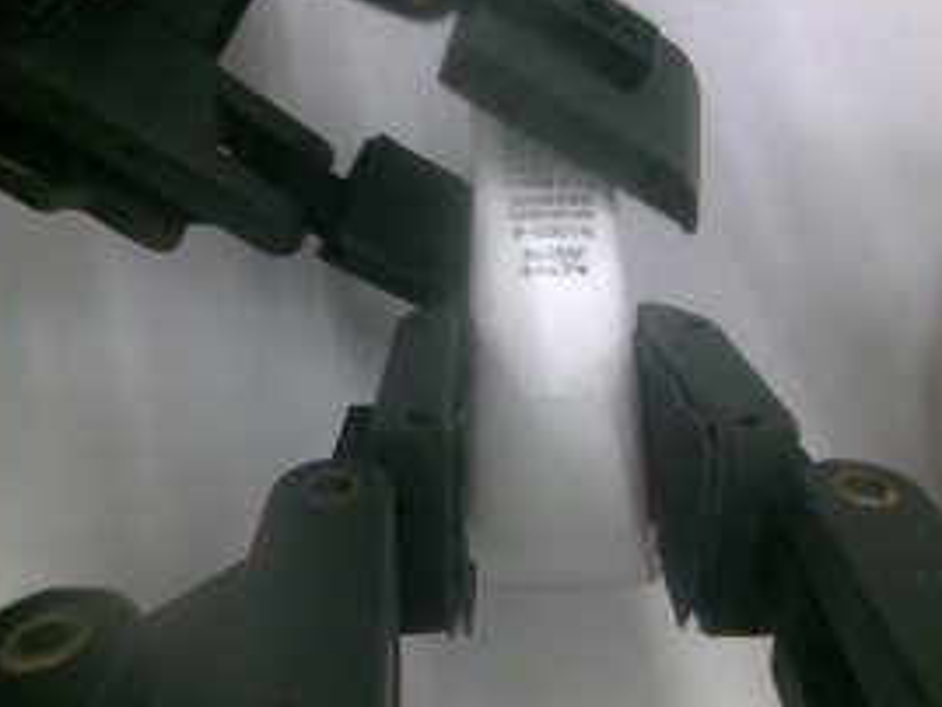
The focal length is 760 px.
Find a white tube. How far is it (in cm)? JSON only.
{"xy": [558, 509], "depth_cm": 8.0}
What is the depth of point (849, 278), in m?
0.153
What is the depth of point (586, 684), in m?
0.138
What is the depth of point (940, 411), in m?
0.143
